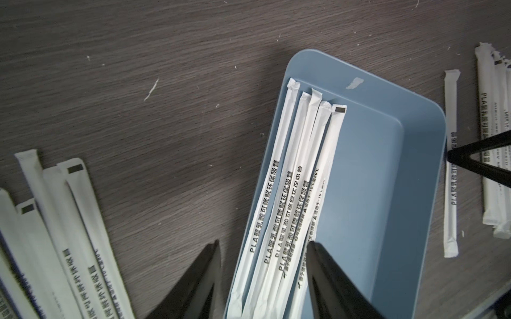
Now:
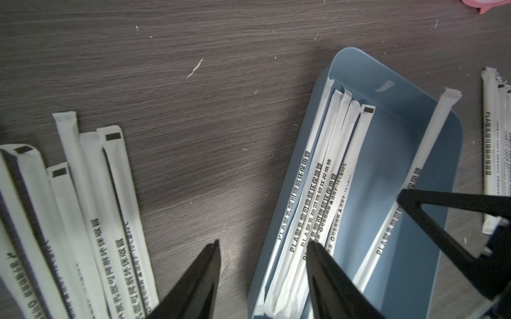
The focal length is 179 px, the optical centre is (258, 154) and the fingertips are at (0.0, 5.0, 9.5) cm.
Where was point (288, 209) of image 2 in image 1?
[259, 221]
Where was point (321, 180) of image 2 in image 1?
[292, 189]
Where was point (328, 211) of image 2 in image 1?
[302, 219]
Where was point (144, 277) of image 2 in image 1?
[119, 300]
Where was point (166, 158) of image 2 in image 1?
[130, 183]
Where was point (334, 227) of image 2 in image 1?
[310, 235]
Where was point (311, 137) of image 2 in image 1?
[279, 146]
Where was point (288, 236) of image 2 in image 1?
[261, 248]
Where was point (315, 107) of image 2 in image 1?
[280, 114]
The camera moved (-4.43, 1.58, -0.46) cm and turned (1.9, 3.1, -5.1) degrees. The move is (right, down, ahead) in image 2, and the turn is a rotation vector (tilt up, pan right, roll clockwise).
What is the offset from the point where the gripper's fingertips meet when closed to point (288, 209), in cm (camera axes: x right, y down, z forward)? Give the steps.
In image 1: (259, 221)
Lens distortion: small
Without the rotation = (259, 221) rotated by (-1.9, -3.1, 5.1) degrees = (243, 227)
Shift in x = 243 − 288 = -45 px
Pixels from centre = 243 − 258 = -15 px
Depth = (focal length × move right − pixels from centre × move ahead) ÷ shift = (179 × (-4.43) − (-15) × (-0.46)) ÷ (-45) = (-792.97 − 6.9) ÷ (-45) = -799.87 ÷ (-45) = 17.8 cm
Right of the camera ≈ 3.0 cm
Down from the camera ≈ 5.1 cm
From the fingertips = (right, down, depth) − fingertips = (3.0, 5.1, 17.8) − (0.0, 5.0, 9.5) = (3.0, 0.1, 8.3) cm
Between the fingers? no
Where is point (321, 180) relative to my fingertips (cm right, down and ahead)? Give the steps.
In image 1: (292, 189)
Lens distortion: small
Without the rotation = (292, 189) rotated by (-1.9, -3.1, 5.1) degrees = (279, 197)
Shift in x = 279 − 321 = -42 px
Pixels from centre = 279 − 258 = 21 px
Depth = (focal length × move right − pixels from centre × move ahead) ÷ shift = (179 × (-4.43) − 21 × (-0.46)) ÷ (-42) = (-792.97 − (-9.66)) ÷ (-42) = -783.31 ÷ (-42) = 18.7 cm
Right of the camera ≈ 6.5 cm
Down from the camera ≈ 2.5 cm
From the fingertips = (right, down, depth) − fingertips = (6.5, 2.5, 18.7) − (0.0, 5.0, 9.5) = (6.5, -2.5, 9.2) cm
Between the fingers? no
